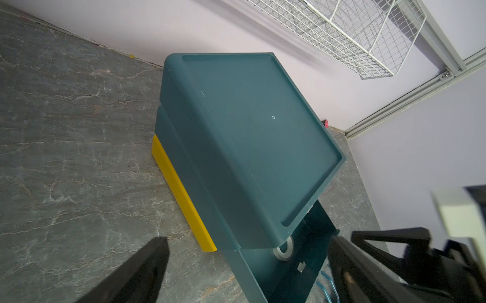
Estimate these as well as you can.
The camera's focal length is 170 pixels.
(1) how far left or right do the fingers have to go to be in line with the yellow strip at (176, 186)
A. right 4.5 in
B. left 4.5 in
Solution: B
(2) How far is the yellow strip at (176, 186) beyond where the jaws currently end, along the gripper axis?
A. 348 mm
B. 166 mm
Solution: B
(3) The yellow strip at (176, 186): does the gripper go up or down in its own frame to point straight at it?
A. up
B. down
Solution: B
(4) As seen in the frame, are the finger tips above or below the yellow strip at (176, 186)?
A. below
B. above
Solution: A
